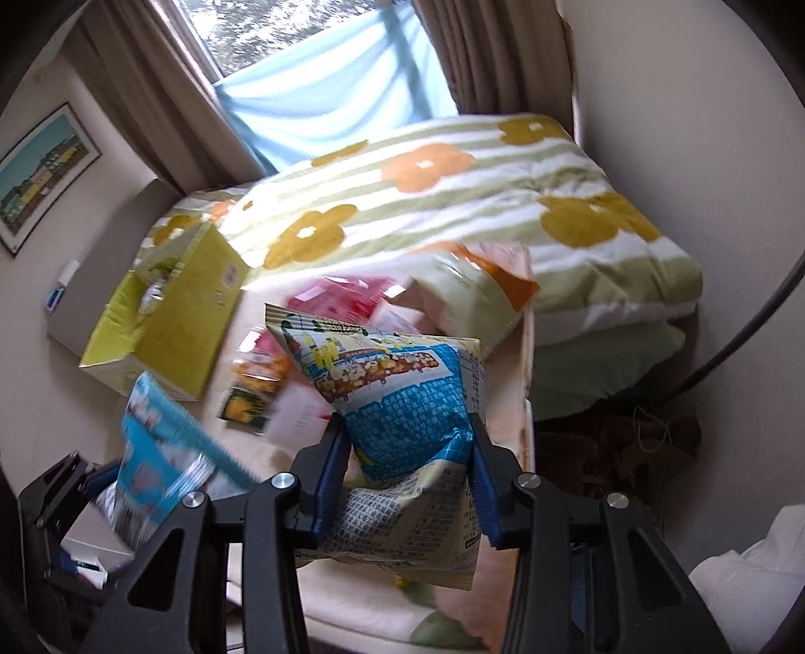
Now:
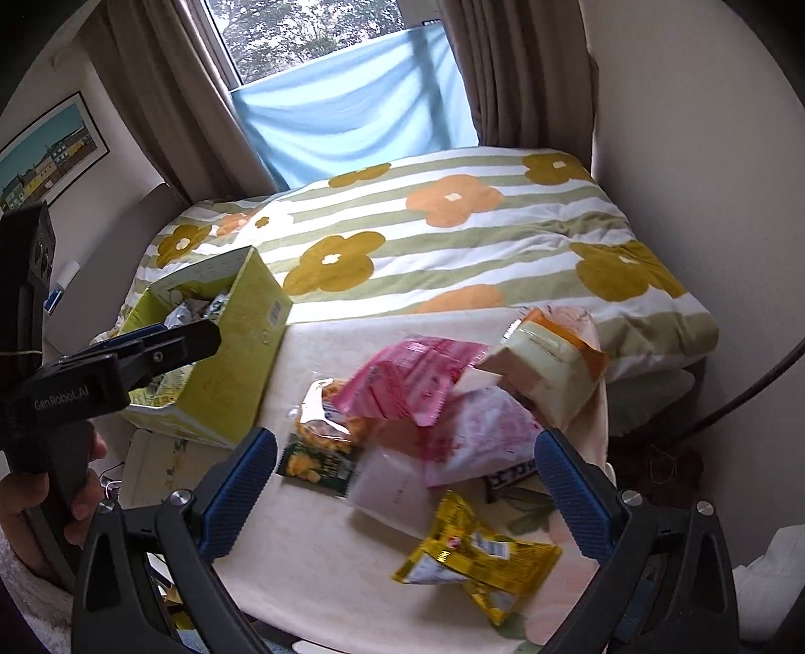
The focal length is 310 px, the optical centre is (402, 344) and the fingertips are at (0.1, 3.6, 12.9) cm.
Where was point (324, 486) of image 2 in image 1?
[253, 426]
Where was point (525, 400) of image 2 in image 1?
[437, 332]
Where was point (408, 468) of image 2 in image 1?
[313, 401]
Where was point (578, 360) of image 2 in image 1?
[490, 285]
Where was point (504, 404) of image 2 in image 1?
[395, 329]
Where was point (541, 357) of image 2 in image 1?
[445, 283]
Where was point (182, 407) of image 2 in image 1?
[139, 357]
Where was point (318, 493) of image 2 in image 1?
[250, 435]
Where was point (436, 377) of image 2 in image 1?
[334, 308]
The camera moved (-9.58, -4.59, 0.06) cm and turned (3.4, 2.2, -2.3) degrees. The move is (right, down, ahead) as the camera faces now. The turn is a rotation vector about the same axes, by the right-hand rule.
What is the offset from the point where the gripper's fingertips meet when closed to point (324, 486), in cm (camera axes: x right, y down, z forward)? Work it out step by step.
Match in image 1: (253, 426)
Lens distortion: too large to triangulate
Depth ~ 28.6 cm
Right of the camera ~ -8.0 cm
Down from the camera ~ 14.6 cm
Offset = (right, down, depth) - fingertips = (-8.0, 14.6, 28.6) - (0.1, 3.6, 12.9) = (-8.1, 11.0, 15.7) cm
Would closing now pinch that exact spot? no
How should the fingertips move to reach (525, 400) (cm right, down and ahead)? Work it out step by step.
Match in image 1: (437, 332)
Lens distortion: too large to triangulate
Depth ~ 29.4 cm
Right of the camera ~ 12.5 cm
Down from the camera ~ 5.7 cm
Offset = (right, down, depth) - fingertips = (12.5, 5.7, 29.4) - (0.1, 3.6, 12.9) = (12.4, 2.1, 16.5) cm
Would closing now pinch that exact spot? no
